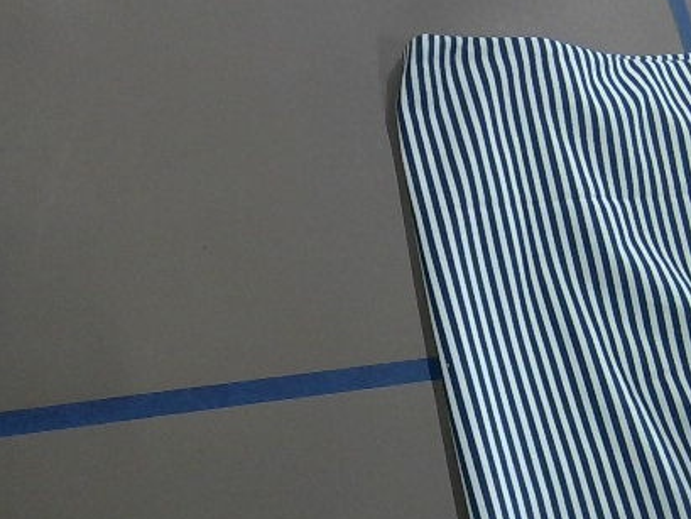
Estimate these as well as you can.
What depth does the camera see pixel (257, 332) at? about 0.339 meters
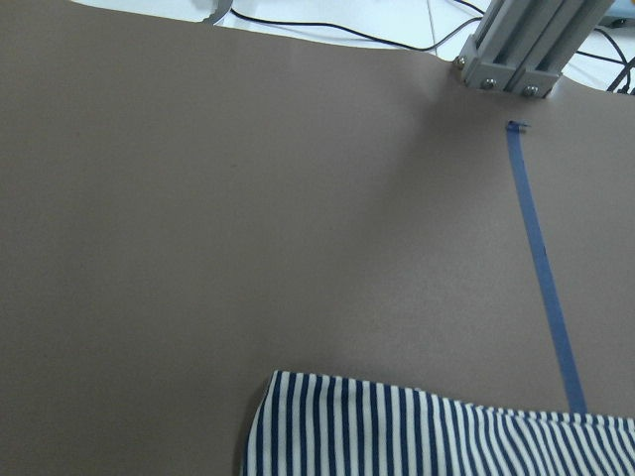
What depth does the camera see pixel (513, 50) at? about 0.311 meters
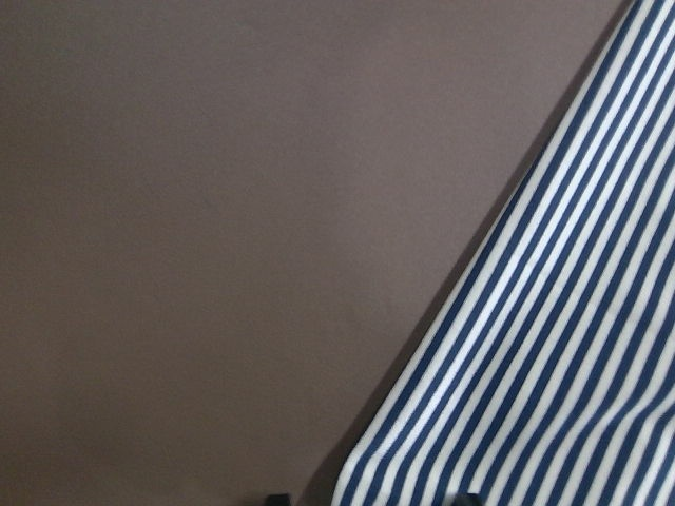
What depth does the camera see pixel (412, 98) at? about 0.174 meters
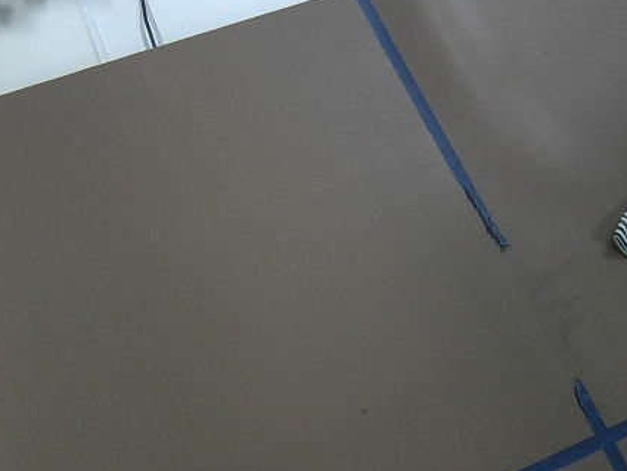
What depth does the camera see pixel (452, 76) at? about 0.562 meters
